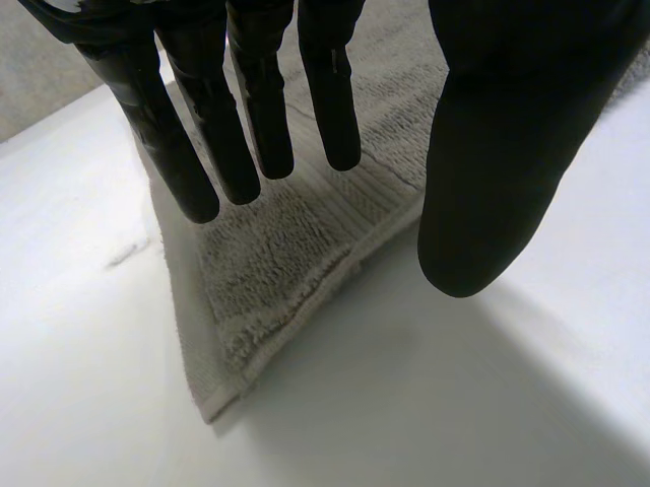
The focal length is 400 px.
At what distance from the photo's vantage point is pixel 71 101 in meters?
0.638

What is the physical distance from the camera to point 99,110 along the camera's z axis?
564 millimetres

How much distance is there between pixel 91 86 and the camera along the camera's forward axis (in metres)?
0.641

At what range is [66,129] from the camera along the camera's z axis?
0.554m
